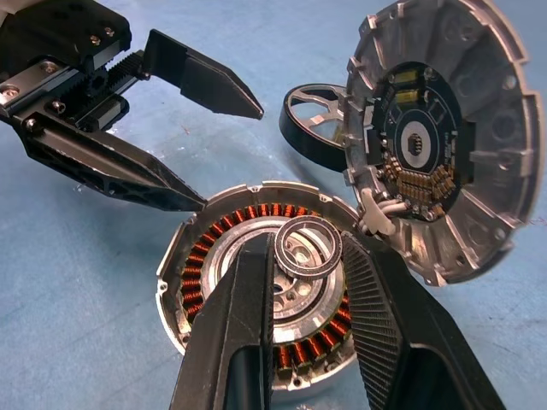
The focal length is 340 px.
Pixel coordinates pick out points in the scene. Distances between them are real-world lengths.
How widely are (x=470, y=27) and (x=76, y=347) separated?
19.6 centimetres

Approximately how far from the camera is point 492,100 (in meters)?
0.09

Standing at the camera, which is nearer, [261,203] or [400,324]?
[400,324]

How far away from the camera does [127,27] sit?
0.16m

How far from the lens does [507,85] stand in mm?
80

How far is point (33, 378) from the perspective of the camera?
151 mm

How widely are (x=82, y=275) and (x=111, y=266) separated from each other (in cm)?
1.6

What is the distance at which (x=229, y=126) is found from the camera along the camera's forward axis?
25.4 centimetres

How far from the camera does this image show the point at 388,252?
0.270 feet

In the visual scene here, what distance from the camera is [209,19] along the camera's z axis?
1.212 feet

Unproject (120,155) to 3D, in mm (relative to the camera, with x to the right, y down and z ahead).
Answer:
(-57, -19, 130)

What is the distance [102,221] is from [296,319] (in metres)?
0.14

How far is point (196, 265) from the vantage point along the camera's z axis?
154 mm

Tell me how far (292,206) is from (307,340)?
0.220ft

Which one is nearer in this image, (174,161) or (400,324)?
(400,324)

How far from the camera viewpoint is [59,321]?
6.56 inches

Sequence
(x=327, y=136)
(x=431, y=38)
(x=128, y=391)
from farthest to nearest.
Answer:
(x=327, y=136) → (x=128, y=391) → (x=431, y=38)

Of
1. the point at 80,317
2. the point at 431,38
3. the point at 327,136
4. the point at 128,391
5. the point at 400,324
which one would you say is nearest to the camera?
the point at 400,324

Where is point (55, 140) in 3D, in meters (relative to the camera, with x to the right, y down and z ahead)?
(-0.082, -0.025, 0.129)

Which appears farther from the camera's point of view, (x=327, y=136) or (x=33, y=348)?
(x=327, y=136)

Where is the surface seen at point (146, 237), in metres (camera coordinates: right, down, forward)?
(-0.071, 0.018, 0.196)

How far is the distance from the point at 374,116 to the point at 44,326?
185 mm

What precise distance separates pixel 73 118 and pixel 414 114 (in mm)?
155
